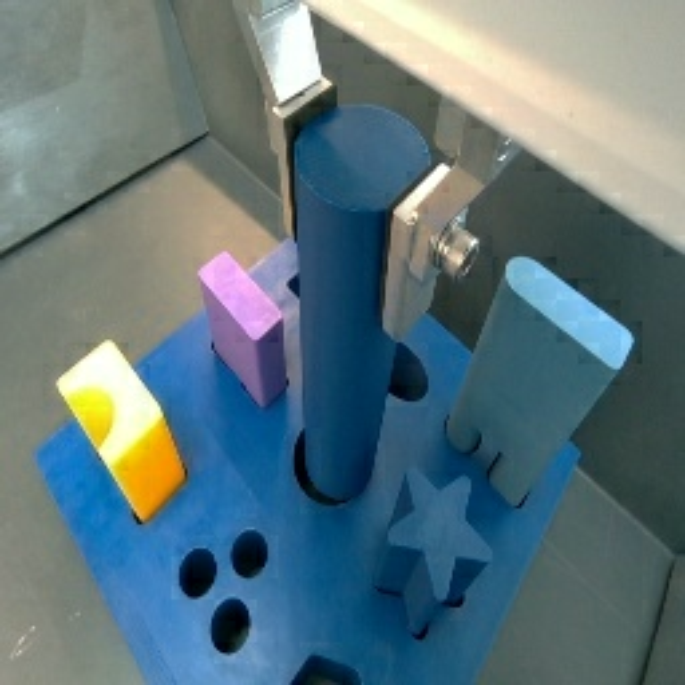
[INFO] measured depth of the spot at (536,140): 7.1 cm
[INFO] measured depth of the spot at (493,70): 7.2 cm
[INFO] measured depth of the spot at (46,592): 24.7 cm
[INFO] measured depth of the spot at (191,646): 19.4 cm
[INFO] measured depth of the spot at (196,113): 46.4 cm
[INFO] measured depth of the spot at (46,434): 29.4 cm
